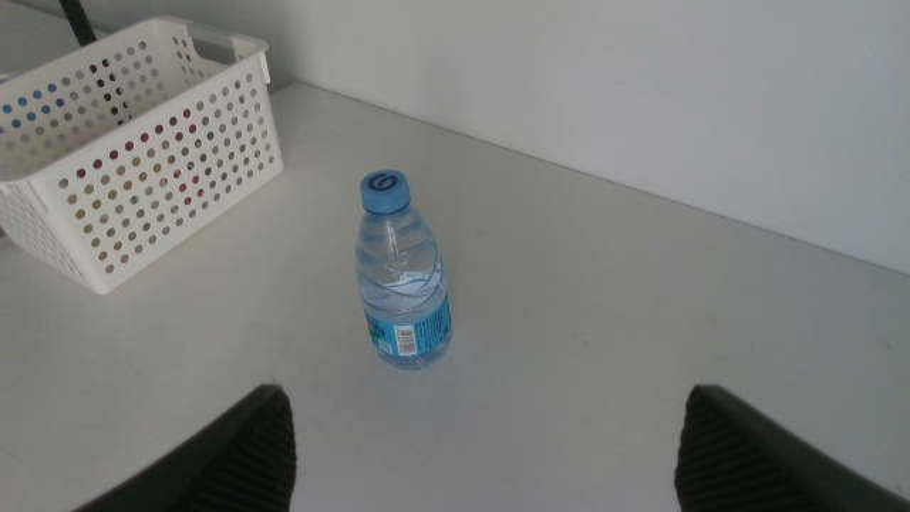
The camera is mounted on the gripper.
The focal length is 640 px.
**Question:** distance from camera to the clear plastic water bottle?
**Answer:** 433 mm

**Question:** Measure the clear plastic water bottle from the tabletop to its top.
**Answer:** 167 mm

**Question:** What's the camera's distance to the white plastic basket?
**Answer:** 536 mm

